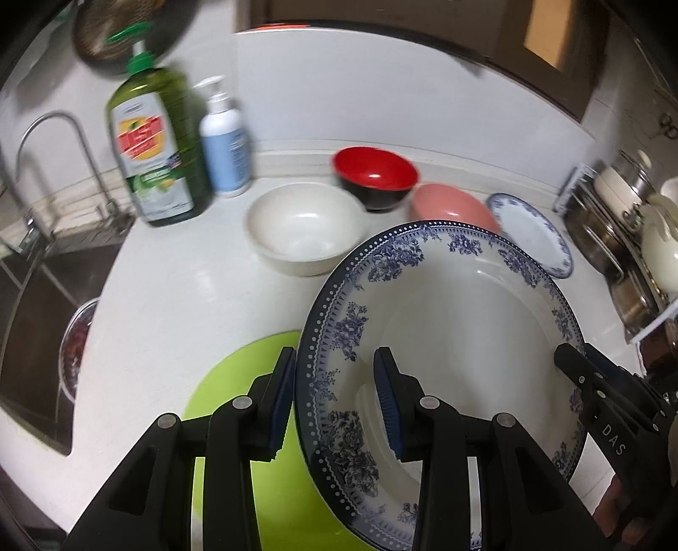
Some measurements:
The estimated depth of pixel (394, 478) from the camera is 96 mm.
The camera is separated from pixel (230, 244) by 300 mm.
As far as I can tell, pixel (453, 157) is 392 mm from the camera.
In the real scene, pixel (394, 478) and pixel (495, 345) are separated by 109 mm, point to point.
Taking pixel (495, 345) as the reference, pixel (302, 113) is farther away by 169 mm.
The depth of pixel (215, 479) is 46 mm.
